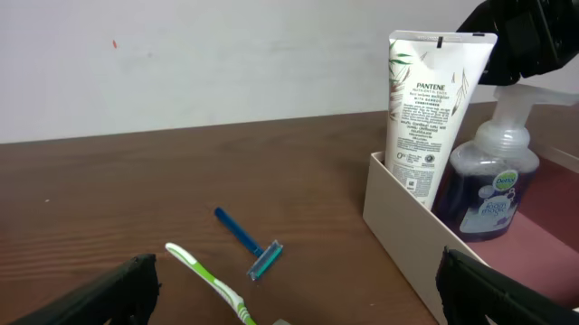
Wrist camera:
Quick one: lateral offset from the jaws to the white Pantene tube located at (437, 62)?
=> 0.111 meters to the right
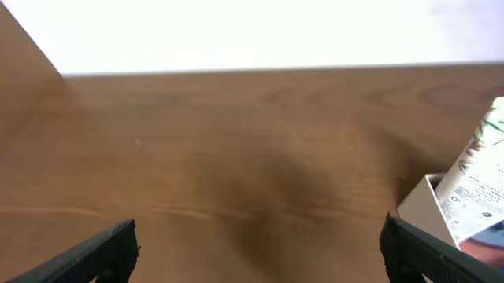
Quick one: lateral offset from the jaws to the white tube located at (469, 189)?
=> 0.197 meters to the right
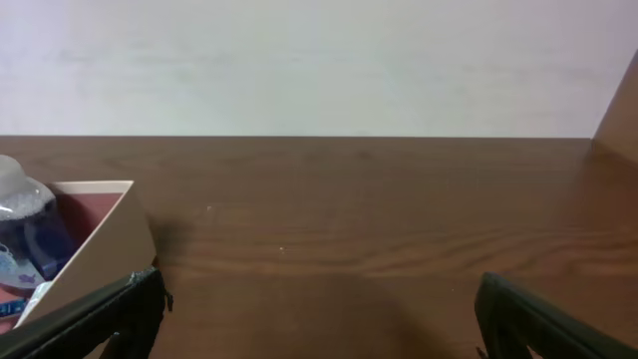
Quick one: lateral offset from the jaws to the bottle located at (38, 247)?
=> 0.230 meters to the left
